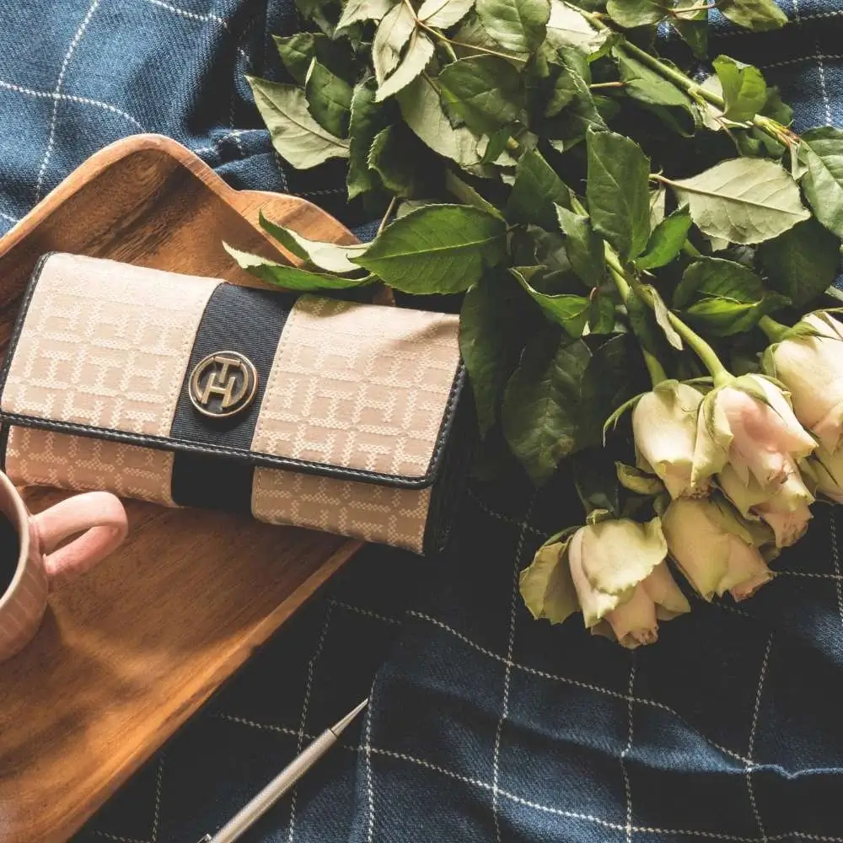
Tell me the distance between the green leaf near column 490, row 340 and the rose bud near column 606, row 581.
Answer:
approx. 11 cm
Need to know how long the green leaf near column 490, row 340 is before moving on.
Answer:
approx. 7 cm
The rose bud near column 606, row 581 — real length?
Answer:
approx. 7 cm
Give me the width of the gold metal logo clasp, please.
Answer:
approx. 3 cm
